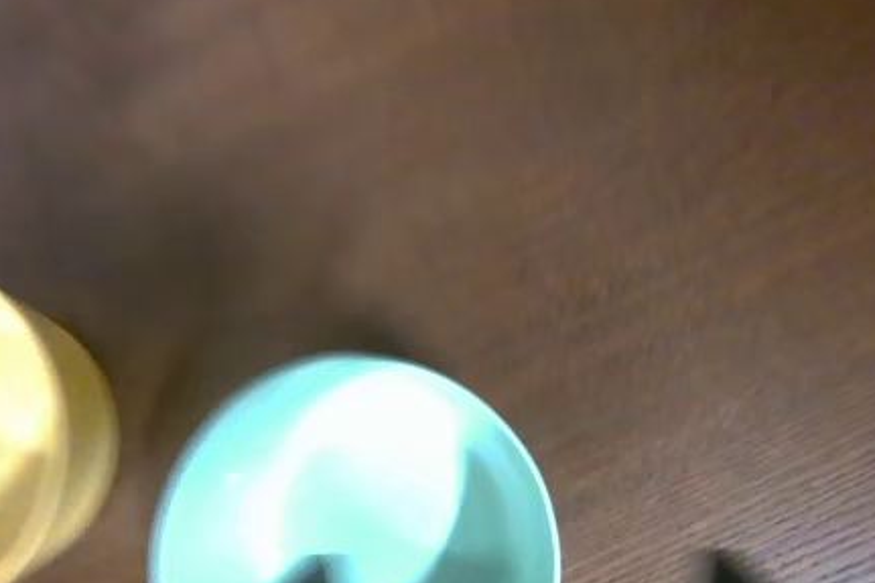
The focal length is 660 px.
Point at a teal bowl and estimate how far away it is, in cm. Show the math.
Pixel: (350, 516)
Edges: (153, 536), (557, 536)
Size in the image = 557 - 153 = 404 px
Real size ~ 14.7 cm
Distance from the camera = focal length * real size / size in the image = 660 * 14.7 / 404 = 24.0 cm
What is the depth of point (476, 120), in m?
0.255
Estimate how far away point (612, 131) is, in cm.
25.2
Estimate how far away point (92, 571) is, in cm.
24.1
